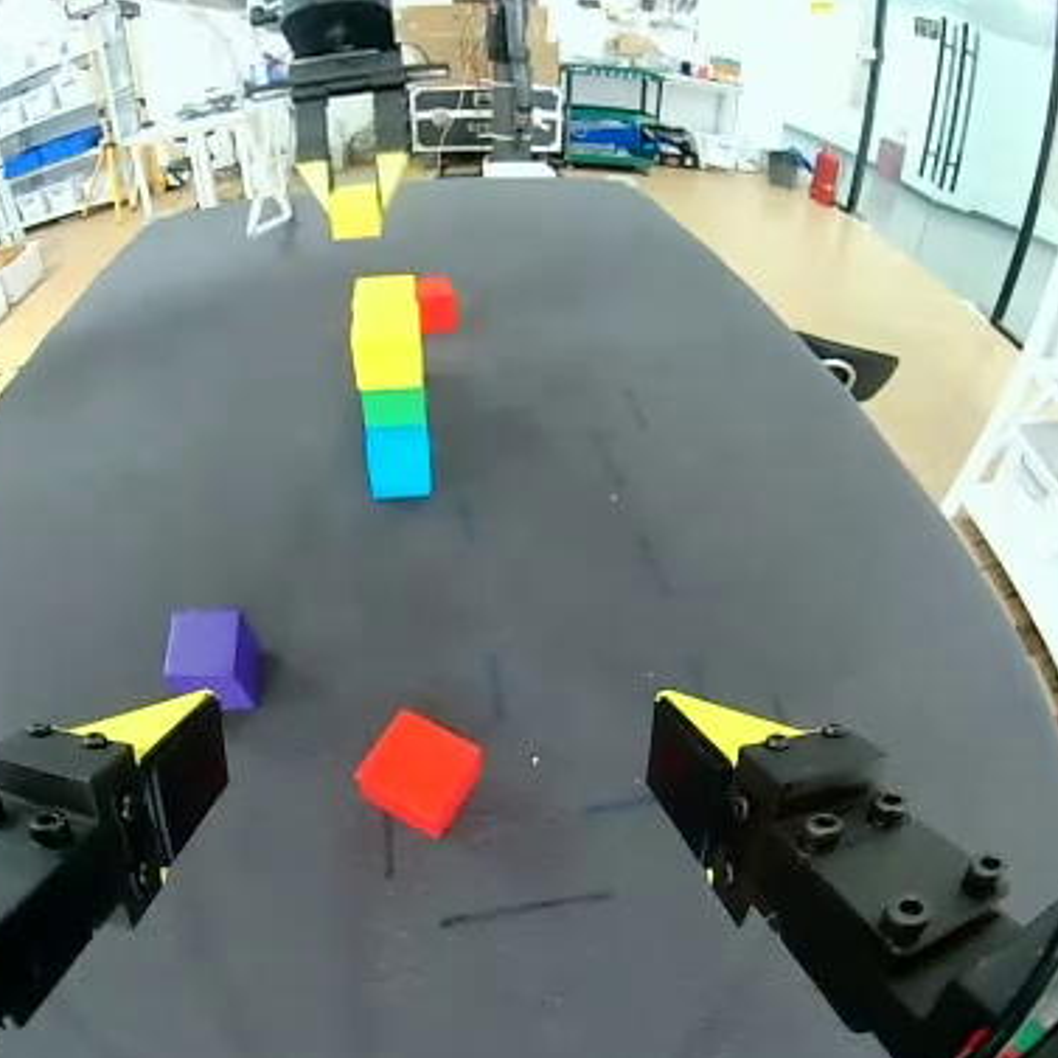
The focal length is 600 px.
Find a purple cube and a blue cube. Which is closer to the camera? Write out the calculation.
Purple cube: pixel (211, 652), depth ≈ 20.2 cm
Blue cube: pixel (399, 470), depth ≈ 29.1 cm
Compare the depths: 20.2 < 29.1
Closer: purple cube
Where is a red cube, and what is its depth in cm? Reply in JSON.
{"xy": [419, 773], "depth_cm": 17.2}
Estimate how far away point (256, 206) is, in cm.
67.6
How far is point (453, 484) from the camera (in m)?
0.307
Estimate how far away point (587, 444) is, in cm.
32.7
